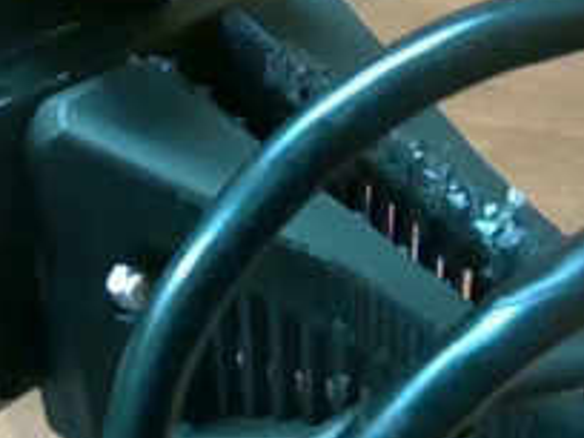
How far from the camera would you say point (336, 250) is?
4.35 inches

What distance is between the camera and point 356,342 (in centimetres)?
11.3

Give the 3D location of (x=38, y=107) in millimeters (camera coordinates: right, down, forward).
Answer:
(-33, -15, 119)

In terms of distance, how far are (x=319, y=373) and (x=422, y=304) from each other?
1.7cm

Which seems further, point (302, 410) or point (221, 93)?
point (221, 93)

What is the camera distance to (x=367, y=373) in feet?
0.374

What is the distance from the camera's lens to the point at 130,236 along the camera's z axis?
0.117 meters

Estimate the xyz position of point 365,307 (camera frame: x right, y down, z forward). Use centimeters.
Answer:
(0.8, 1.0, 11.0)

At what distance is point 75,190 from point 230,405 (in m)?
0.038

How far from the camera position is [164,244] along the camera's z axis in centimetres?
11.5

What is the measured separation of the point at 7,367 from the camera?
14.0 cm

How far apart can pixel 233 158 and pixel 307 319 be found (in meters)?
0.022

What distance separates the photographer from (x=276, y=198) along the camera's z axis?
0.258 ft

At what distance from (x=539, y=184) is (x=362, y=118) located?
0.672 m

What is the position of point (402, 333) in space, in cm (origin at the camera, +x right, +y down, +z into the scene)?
(1.2, 1.3, 10.9)

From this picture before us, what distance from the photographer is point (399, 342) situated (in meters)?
0.110

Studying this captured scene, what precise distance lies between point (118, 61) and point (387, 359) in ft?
0.181

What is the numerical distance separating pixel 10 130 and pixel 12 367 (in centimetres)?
4.3

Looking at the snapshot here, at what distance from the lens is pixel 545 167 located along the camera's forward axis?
2.418 feet
